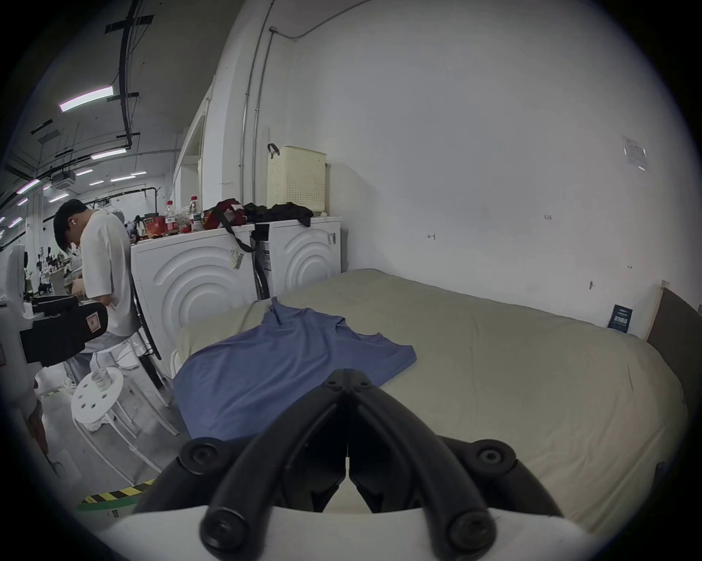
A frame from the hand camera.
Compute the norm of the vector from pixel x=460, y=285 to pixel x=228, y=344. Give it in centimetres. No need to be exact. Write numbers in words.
one hundred fourteen centimetres
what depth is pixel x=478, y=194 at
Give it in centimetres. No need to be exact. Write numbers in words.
ninety centimetres
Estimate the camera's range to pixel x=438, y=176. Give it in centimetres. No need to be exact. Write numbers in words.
one hundred one centimetres
